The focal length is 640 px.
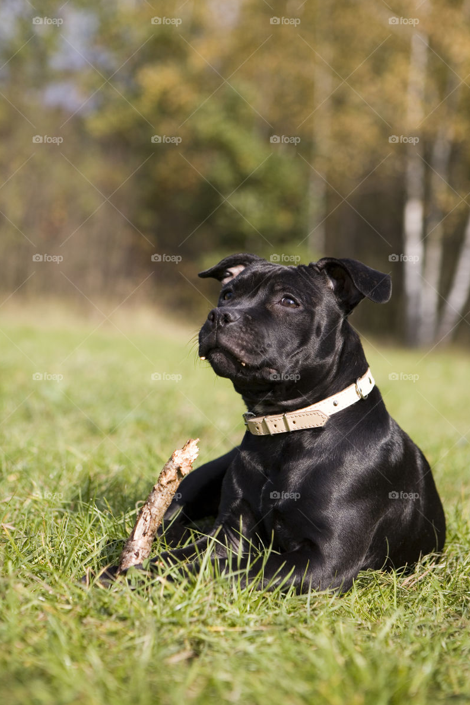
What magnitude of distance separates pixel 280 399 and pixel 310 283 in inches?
26.1

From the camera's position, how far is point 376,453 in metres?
3.09

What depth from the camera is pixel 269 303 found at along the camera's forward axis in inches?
131

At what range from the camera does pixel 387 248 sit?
22.4 metres

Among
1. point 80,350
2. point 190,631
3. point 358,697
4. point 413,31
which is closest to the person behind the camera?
point 358,697

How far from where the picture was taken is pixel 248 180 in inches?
726

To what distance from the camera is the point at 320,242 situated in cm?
1973

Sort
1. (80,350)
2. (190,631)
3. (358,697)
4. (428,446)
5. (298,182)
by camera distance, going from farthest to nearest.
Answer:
(298,182), (80,350), (428,446), (190,631), (358,697)

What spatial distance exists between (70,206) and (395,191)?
981 cm

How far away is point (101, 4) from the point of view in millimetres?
19562

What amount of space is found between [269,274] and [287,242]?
15687 mm

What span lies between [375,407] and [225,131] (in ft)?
53.1

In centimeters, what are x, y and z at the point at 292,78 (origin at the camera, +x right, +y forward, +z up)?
(166, 1831, 785)

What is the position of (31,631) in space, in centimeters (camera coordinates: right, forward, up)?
(-69, 221, -94)

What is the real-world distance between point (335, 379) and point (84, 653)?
1.71 meters

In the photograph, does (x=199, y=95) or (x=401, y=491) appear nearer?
(x=401, y=491)

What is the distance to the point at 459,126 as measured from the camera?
49.3ft

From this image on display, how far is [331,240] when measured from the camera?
2304 centimetres

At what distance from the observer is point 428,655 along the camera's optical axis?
2239 millimetres

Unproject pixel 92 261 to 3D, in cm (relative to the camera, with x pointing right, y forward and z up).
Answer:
(-362, 1644, 233)

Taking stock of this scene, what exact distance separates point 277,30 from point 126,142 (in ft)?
17.9

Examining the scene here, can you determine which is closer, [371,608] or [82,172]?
[371,608]
